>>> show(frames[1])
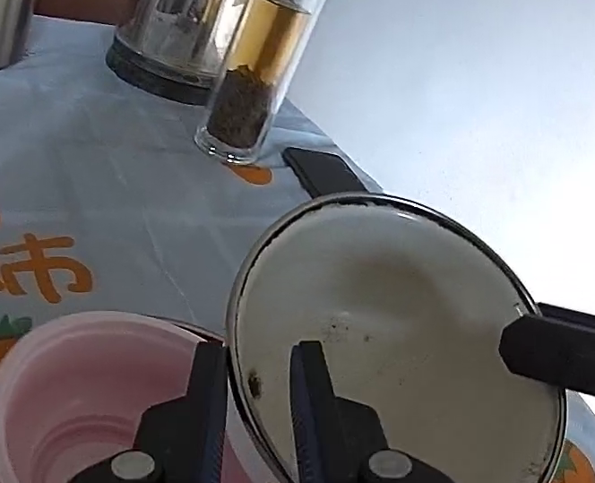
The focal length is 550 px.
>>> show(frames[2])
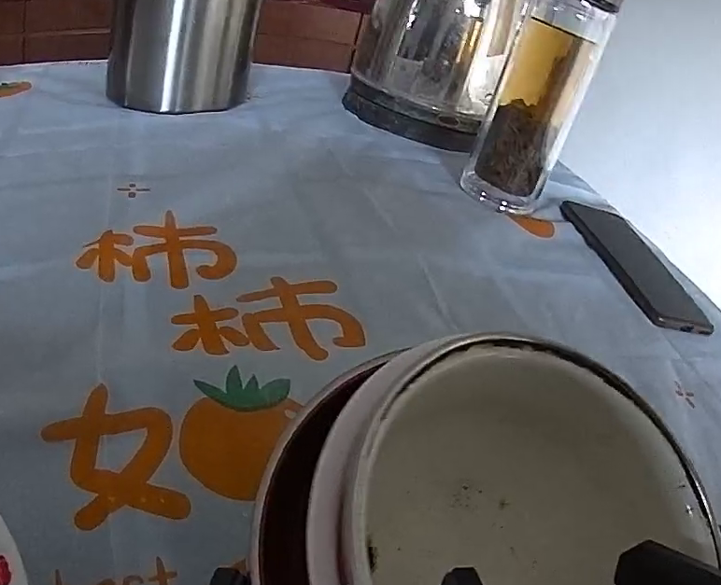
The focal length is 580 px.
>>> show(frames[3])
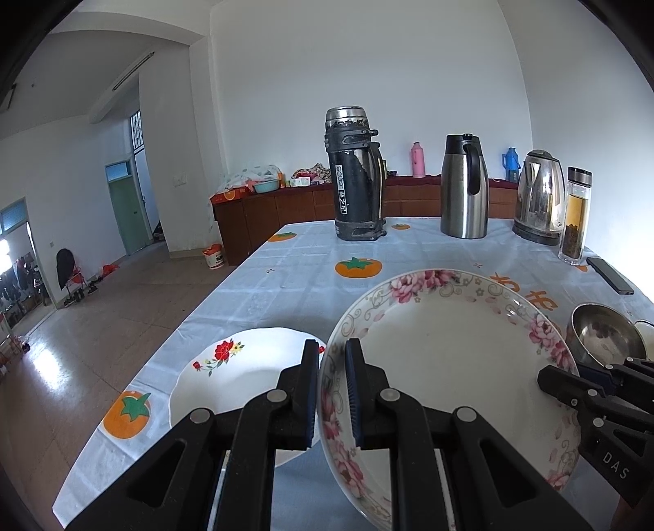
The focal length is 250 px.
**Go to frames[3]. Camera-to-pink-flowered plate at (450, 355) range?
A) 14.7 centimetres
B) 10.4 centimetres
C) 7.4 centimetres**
A

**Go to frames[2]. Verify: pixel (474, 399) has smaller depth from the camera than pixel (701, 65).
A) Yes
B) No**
A

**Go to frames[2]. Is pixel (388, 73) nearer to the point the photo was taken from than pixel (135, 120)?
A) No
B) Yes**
A

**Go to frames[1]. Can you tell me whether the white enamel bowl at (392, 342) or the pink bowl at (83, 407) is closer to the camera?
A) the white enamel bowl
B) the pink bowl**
A

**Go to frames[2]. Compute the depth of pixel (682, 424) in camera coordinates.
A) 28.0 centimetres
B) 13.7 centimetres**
A

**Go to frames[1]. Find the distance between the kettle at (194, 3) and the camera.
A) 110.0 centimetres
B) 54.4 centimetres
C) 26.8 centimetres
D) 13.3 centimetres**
B

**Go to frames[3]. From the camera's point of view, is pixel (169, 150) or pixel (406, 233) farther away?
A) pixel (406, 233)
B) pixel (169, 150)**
B

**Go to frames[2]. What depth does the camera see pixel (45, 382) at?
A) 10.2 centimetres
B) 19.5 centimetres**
B

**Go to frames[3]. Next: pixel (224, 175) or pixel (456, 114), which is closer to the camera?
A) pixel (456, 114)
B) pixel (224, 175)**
A

